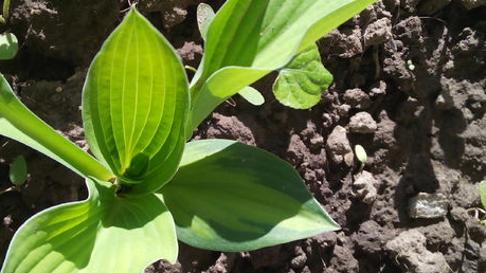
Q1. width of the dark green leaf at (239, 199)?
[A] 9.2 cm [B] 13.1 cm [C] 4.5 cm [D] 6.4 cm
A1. C

